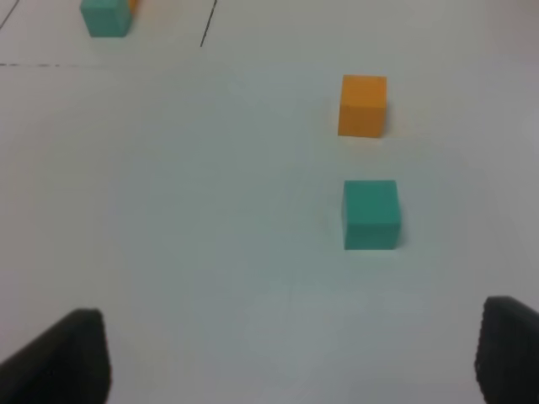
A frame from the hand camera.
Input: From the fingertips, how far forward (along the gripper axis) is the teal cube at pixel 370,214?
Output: About 24.8 cm
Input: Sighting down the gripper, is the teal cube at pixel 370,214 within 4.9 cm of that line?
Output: Nope
